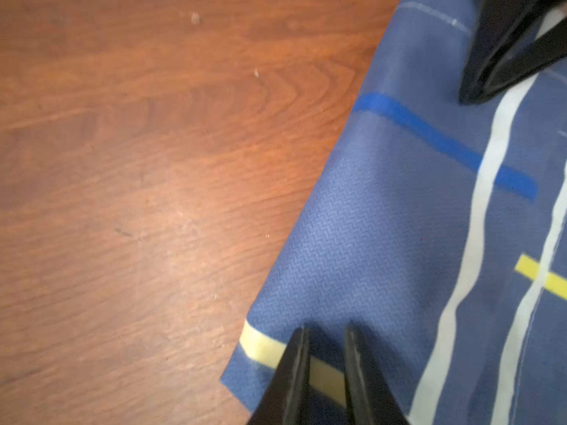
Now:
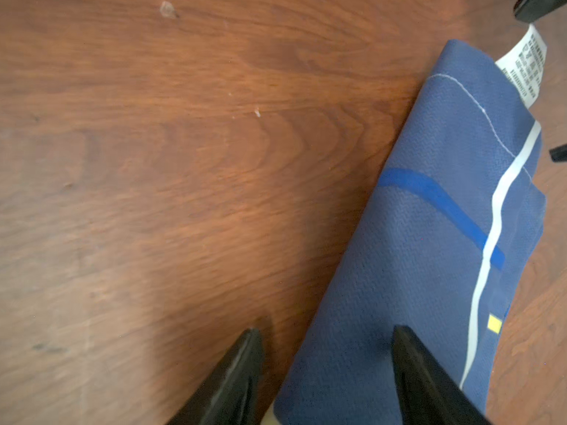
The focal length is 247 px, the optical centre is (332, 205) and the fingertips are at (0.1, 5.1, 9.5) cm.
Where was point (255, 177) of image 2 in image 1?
[255, 121]
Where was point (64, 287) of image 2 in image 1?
[133, 194]
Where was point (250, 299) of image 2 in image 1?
[251, 217]
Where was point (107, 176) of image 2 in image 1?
[158, 125]
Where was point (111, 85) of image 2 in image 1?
[162, 70]
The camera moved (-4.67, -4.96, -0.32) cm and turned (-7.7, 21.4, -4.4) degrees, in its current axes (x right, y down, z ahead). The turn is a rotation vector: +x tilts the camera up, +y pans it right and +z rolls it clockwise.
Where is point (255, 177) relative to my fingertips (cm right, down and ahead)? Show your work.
Same point in image 1: (255, 121)
Lens distortion: small
With the camera's turn undone = (255, 121) rotated by (7.7, -21.4, 4.4) degrees = (135, 45)
Disparity in y = 45 - 177 = -132 px
Pixels from centre = 45 - 205 = -160 px
Depth = (focal length * move down - pixels from centre * move ahead) / disparity = (247 * (-4.96) - (-160) * (-0.32)) / (-132) = (-1225.12 - 51.2) / (-132) = -1276.32 / (-132) = 9.7 cm
Right of the camera = (x - centre x) * depth / focal length = (255 - 332) * 9.7 / 247 = -3.0 cm
Down from the camera = (y - centre y) * depth / focal length = (177 - 205) * 9.7 / 247 = -1.1 cm
From the fingertips = (right, down, depth) - fingertips = (-3.0, -1.1, 9.7) - (0.1, 5.1, 9.5) = (-3.1, -6.2, 0.2) cm
Is that point where the fingertips would close? no
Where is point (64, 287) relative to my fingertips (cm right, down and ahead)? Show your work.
Same point in image 1: (133, 194)
Lens distortion: small
With the camera's turn undone = (133, 194) rotated by (7.7, -21.4, 4.4) degrees = (-107, 114)
Disparity in y = 114 - 287 = -173 px
Pixels from centre = 114 - 205 = -91 px
Depth = (focal length * move down - pixels from centre * move ahead) / disparity = (247 * (-4.96) - (-91) * (-0.32)) / (-173) = (-1225.12 - 29.12) / (-173) = -1254.24 / (-173) = 7.2 cm
Right of the camera = (x - centre x) * depth / focal length = (64 - 332) * 7.2 / 247 = -7.8 cm
Down from the camera = (y - centre y) * depth / focal length = (287 - 205) * 7.2 / 247 = 2.4 cm
From the fingertips = (right, down, depth) - fingertips = (-7.8, 2.4, 7.2) - (0.1, 5.1, 9.5) = (-7.9, -2.7, -2.3) cm
Is that point where the fingertips would close? no
